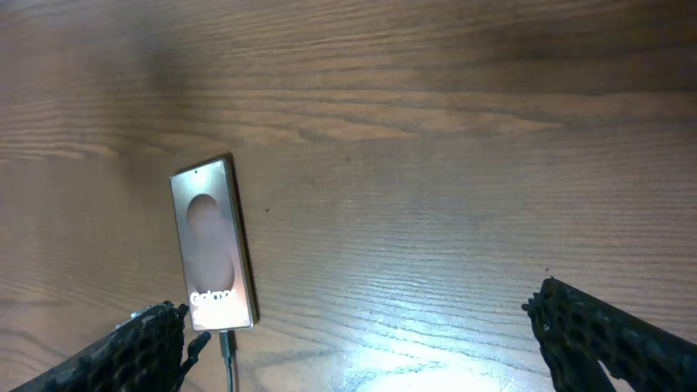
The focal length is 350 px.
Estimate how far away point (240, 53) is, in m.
0.350
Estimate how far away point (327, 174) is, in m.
0.311
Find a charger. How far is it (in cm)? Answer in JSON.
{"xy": [229, 359], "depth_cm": 34.0}
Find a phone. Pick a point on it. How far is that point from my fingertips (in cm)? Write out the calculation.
Where the fingertips would meet: pixel (344, 324), depth ≈ 9.5 cm
Phone: pixel (212, 245), depth ≈ 34.3 cm
Forward = object depth − fingertip depth = 34.3 − 9.5 = 24.8 cm
Right of the fingertips ≈ -12.8 cm
Down from the fingertips ≈ 1.5 cm
Straight-line distance = √(forward² + right² + down²) = √(24.8² + (-12.8)² + 1.5²) = 27.9 cm
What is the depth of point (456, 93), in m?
0.273
